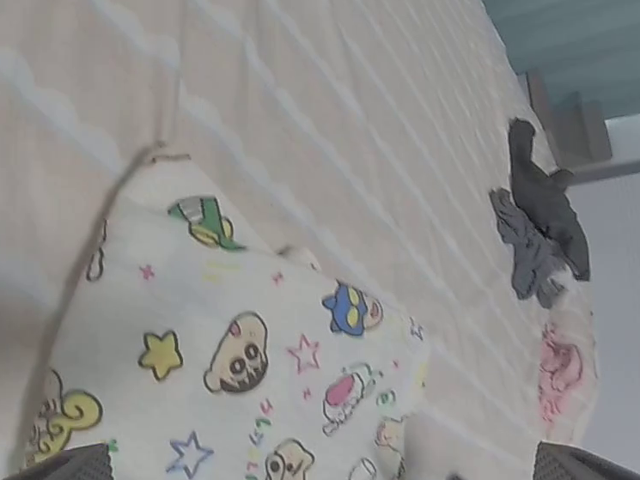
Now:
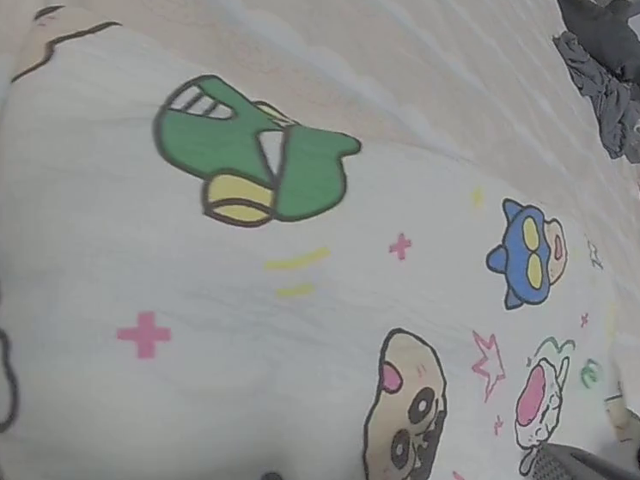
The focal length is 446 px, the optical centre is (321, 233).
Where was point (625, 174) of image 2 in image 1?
[531, 315]
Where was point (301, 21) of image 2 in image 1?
[273, 166]
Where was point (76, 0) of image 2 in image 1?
[171, 141]
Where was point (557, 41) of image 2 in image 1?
[492, 195]
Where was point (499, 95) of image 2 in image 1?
[405, 231]
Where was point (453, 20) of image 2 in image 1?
[385, 172]
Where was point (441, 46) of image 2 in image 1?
[366, 191]
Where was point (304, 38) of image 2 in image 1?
[271, 176]
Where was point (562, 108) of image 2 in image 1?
[471, 249]
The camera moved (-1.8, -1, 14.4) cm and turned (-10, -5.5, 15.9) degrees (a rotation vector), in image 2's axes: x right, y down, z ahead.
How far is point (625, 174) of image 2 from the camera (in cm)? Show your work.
Match in image 1: (531, 315)
Lens distortion: too large to triangulate
Depth ≈ 77.5 cm
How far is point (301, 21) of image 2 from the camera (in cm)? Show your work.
Match in image 1: (273, 166)
Lens distortion: too large to triangulate
Depth ≈ 17.9 cm
